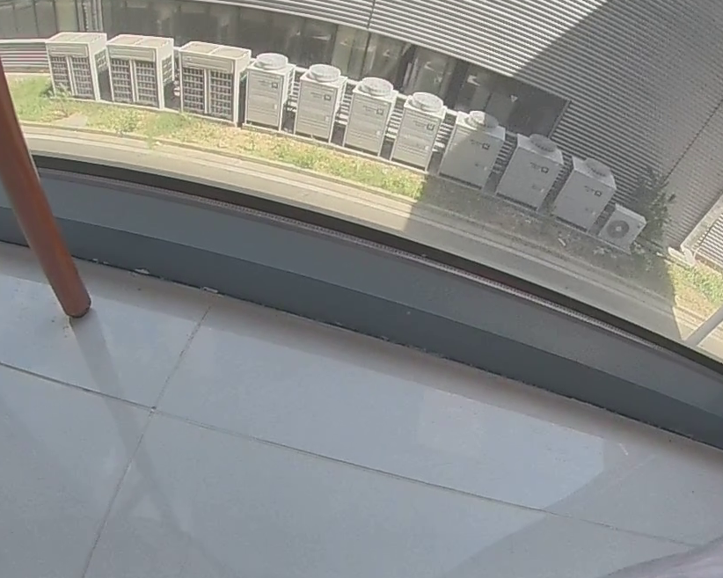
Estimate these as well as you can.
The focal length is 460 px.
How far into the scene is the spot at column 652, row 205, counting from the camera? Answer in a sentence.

Relative to the camera, the spot at column 652, row 205 sits at a depth of 38.4cm.

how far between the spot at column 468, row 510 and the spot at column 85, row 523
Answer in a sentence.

The distance separating the spot at column 468, row 510 and the spot at column 85, row 523 is roughly 29.8cm.

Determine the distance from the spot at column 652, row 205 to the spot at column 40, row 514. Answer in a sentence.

Between the spot at column 652, row 205 and the spot at column 40, row 514, the distance is 57.2cm.

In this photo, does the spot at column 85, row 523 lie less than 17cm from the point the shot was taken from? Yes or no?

No.

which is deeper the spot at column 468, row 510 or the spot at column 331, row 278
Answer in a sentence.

As for the spot at column 468, row 510 and the spot at column 331, row 278, the farther away is the spot at column 331, row 278.

